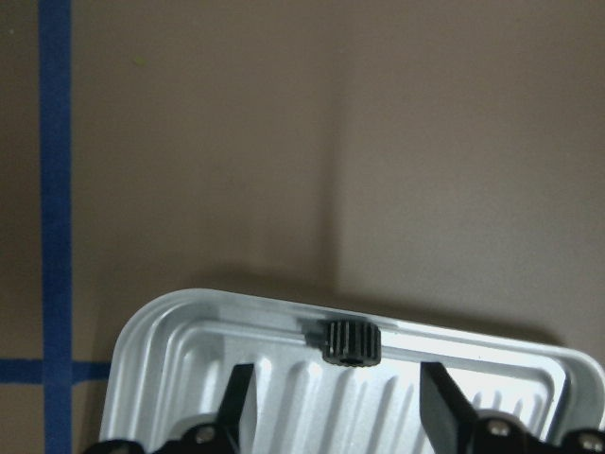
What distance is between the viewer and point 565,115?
0.569 ft

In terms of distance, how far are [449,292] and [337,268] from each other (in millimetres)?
48

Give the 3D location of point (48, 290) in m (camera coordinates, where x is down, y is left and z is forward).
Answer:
(0.023, 0.091, 0.156)

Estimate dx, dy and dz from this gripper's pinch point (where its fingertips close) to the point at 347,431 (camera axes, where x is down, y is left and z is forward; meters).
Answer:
(0.026, -0.006, 0.020)

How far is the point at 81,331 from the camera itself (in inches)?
6.32

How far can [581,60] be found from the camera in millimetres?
170

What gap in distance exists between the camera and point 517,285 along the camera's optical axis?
7.22 inches

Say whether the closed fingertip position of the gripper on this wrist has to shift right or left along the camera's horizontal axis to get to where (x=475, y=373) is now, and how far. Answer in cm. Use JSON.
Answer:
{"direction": "right", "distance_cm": 6.0}

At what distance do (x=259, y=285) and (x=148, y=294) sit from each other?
0.041m

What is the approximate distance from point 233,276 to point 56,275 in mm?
62

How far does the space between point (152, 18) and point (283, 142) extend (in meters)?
0.059

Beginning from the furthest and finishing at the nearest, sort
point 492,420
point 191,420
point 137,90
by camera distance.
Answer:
point 191,420, point 137,90, point 492,420

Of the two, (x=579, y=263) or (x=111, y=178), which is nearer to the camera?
(x=111, y=178)

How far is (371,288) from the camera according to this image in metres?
0.174

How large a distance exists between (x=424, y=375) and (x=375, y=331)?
0.022 metres

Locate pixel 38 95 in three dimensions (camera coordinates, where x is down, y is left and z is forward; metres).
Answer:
(-0.044, 0.088, 0.145)

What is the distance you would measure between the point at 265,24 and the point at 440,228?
0.100 m

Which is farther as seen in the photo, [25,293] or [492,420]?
[25,293]

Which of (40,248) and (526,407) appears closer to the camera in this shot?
(40,248)

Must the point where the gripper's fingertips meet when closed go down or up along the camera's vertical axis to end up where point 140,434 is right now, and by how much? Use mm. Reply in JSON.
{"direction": "down", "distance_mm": 21}

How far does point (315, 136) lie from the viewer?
161 millimetres

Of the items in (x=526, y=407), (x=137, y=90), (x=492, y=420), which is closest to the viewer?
(x=492, y=420)

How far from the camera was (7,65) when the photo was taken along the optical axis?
0.467 feet

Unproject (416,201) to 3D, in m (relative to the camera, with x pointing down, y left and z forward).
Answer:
(-0.010, -0.043, 0.171)

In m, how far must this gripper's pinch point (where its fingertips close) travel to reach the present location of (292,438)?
0.037

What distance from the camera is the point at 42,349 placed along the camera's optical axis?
16.0 centimetres

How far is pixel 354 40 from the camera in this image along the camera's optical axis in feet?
0.515
